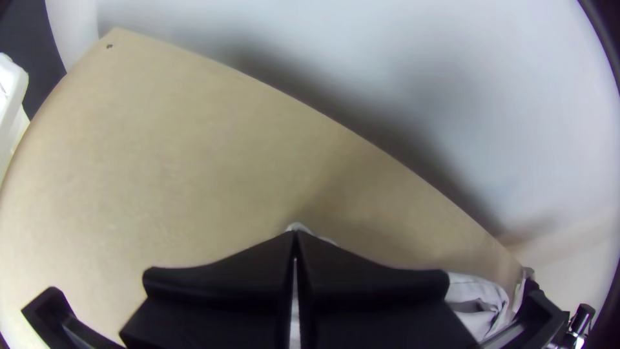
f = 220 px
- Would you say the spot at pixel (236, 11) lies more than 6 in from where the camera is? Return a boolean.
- True
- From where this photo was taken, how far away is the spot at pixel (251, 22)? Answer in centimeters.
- 31.0 cm
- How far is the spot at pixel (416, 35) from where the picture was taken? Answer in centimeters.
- 24.0 cm
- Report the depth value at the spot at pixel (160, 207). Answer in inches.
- 4.5 in
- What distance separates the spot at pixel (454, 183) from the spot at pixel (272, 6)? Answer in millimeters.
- 595 mm
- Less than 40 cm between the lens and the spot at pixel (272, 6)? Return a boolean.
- True
